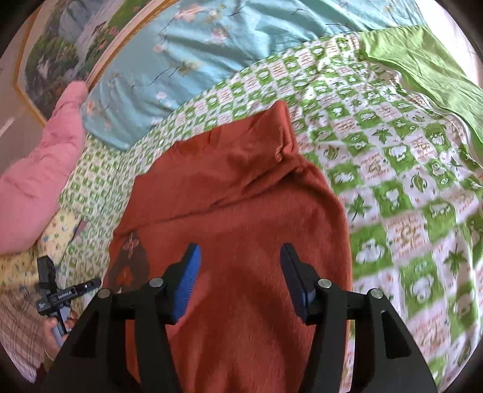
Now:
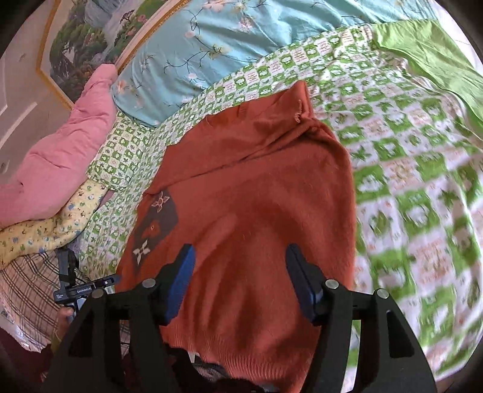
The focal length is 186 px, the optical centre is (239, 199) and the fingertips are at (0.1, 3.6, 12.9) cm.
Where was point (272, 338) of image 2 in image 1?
out of view
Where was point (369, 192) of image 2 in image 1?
[369, 263]
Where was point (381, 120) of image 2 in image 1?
[380, 155]
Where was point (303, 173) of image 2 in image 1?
[289, 234]
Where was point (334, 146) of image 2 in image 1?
[325, 196]
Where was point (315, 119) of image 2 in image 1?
[300, 155]
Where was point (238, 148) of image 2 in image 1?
[210, 188]
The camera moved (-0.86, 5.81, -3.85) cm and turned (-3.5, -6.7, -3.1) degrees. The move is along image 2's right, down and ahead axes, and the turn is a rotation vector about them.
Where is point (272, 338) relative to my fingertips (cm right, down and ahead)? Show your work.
Same point in image 1: out of view, so can't triangulate
Depth: about 12.4 cm
Right of the camera: about 2.8 cm
Down from the camera: about 11.9 cm
Offset = (right, down, depth) - fingertips = (2.8, 11.9, 12.4) - (0.1, 3.6, 12.9) = (2.7, 8.3, -0.5) cm
Would closing now pinch that exact spot? no
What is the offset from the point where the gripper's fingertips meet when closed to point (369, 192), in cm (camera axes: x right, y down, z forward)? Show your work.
Same point in image 1: (369, 263)
Lens distortion: too large to triangulate
Depth: about 15.0 cm
Right of the camera: about 12.8 cm
Down from the camera: about -0.7 cm
Offset = (right, down, depth) - fingertips = (12.8, -0.7, 15.0) - (0.1, 3.6, 12.9) = (12.7, -4.3, 2.1) cm
Would closing now pinch that exact spot? no
